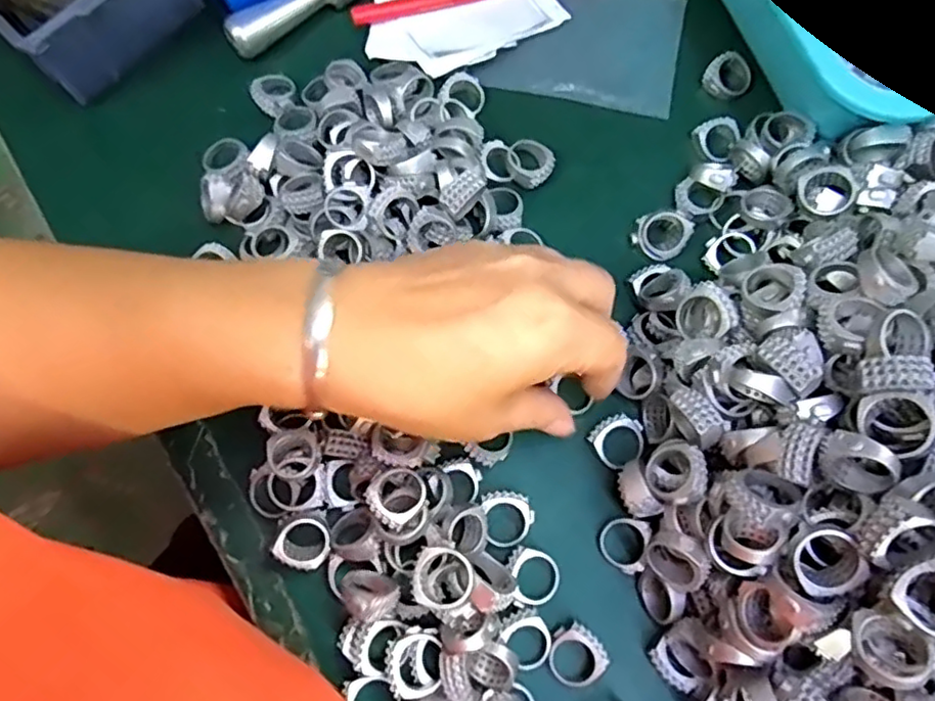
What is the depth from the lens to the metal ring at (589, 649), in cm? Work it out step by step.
Edge pixels: (555, 632), (595, 682)
True size parallel to the image plane ~ 2.7 cm
Size in pixels = sqrt((595 - 555)**2 + (682 - 632)**2) = 64 px
Focal length ~ 650 px
Distance from the camera = focal length * true size / size in pixels = 650 * 2.7 / 64 = 27.4 cm
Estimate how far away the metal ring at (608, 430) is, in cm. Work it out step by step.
Edge pixels: (596, 456), (640, 423)
True size parallel to the image plane ~ 2.5 cm
Size in pixels = sqrt((640 - 596)**2 + (456 - 423)**2) = 55 px
Distance from the camera = focal length * true size / size in pixels = 650 * 2.5 / 55 = 29.5 cm
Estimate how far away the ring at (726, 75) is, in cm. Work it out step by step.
Edge pixels: (701, 77), (751, 77)
True size parallel to the image plane ~ 2.7 cm
Size in pixels = 751 - 701 = 50 px
Distance from the camera = focal length * true size / size in pixels = 650 * 2.7 / 50 = 35.1 cm
